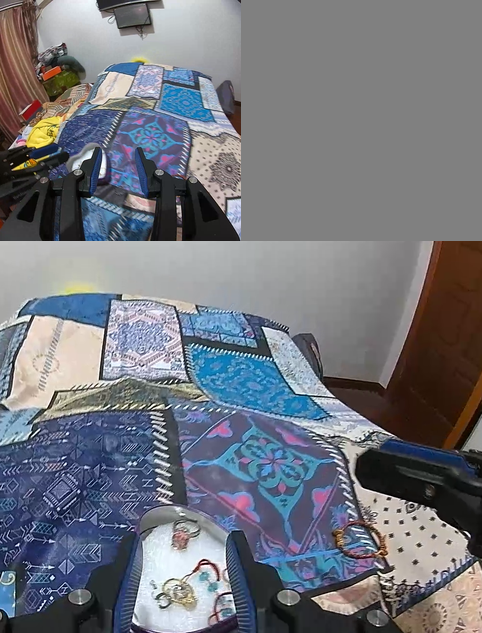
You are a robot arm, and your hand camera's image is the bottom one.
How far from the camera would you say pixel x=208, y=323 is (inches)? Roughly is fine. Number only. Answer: 28
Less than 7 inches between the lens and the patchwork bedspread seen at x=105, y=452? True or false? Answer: False.
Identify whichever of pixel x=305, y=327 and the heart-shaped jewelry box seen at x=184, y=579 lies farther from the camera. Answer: pixel x=305, y=327
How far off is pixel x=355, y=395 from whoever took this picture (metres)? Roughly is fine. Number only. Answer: 2.07
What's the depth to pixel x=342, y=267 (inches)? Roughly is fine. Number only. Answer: 59
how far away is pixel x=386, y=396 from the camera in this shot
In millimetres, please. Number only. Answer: 2126
